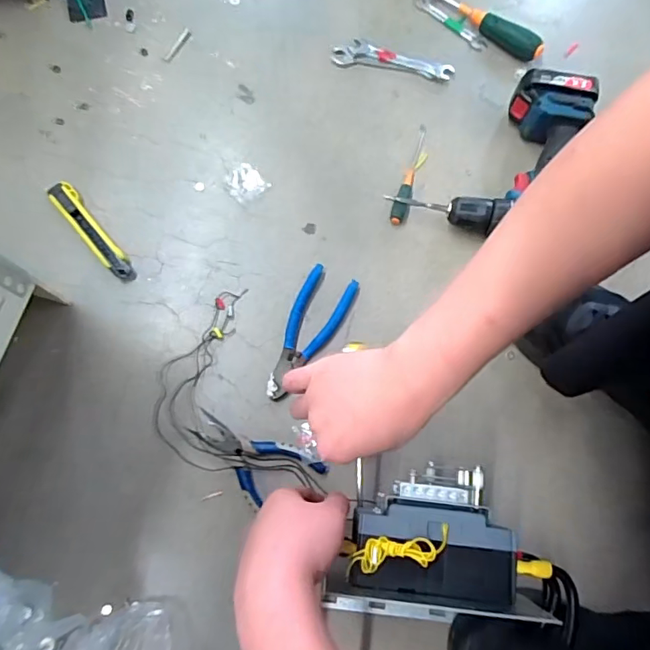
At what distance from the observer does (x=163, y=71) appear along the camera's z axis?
0.680 meters

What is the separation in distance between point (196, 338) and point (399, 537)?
314mm

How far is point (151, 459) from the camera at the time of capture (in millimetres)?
537

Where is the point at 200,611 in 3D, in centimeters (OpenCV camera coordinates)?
(-12.6, 28.9, 49.6)

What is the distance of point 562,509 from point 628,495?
0.075 metres

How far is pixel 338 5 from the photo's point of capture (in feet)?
2.330

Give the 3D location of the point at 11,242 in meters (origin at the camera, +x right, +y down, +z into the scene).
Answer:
(-0.379, -0.100, 0.595)

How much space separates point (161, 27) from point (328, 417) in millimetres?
625

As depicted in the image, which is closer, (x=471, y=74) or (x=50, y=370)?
(x=50, y=370)

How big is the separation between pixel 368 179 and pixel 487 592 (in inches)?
18.44

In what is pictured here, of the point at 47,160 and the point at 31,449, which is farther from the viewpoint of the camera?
the point at 47,160

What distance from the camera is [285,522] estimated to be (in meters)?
0.370

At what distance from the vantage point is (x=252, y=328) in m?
0.581

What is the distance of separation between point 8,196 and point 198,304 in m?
0.275

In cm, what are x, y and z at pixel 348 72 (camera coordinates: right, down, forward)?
(3.2, -34.8, 67.6)

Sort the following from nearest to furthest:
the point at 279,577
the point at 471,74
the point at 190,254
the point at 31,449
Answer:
the point at 279,577, the point at 31,449, the point at 190,254, the point at 471,74

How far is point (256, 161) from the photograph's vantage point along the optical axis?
0.639 m

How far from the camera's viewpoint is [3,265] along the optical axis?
460mm

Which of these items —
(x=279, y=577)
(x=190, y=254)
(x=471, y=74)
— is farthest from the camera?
(x=471, y=74)

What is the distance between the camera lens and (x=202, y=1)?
2.334 ft

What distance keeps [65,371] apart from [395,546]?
1.324 ft

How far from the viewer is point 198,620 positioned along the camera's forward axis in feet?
1.613

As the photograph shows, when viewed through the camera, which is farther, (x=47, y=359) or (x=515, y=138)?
(x=515, y=138)
